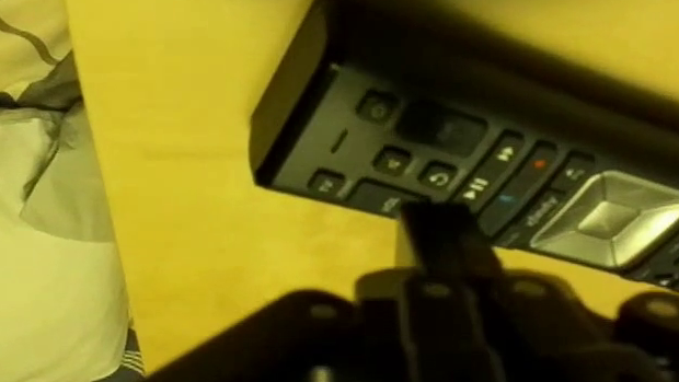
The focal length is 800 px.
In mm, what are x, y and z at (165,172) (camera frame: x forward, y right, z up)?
(229, -50, 5)

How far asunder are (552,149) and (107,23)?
11.2cm

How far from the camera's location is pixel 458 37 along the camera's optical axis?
20.5 cm

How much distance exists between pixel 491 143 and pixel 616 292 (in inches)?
4.98

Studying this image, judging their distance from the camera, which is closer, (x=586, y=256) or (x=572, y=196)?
(x=572, y=196)

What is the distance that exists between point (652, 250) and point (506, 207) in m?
0.050

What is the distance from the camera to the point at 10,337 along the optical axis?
0.842m

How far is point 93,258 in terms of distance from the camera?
2.561 ft

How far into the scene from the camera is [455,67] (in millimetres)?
191

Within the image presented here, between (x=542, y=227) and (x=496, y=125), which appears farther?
(x=542, y=227)

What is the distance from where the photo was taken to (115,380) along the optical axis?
3.526 feet

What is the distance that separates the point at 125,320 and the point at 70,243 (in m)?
0.174

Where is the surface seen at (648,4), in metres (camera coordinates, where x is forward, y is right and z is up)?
(0.203, 0.076, 0.046)

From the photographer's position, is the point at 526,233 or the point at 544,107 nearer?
the point at 544,107

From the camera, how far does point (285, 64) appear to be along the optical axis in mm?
200

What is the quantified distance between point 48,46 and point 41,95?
59 mm

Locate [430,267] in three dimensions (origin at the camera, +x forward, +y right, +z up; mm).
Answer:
(139, 15, -13)

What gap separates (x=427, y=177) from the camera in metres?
0.203

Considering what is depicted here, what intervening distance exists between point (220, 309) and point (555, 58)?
142 mm

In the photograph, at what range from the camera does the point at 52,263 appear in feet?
2.539

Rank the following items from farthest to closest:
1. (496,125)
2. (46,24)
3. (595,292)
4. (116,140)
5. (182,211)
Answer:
(46,24)
(595,292)
(182,211)
(116,140)
(496,125)

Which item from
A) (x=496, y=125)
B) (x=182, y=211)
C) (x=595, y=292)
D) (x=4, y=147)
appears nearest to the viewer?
(x=496, y=125)

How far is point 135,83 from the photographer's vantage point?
0.204 m
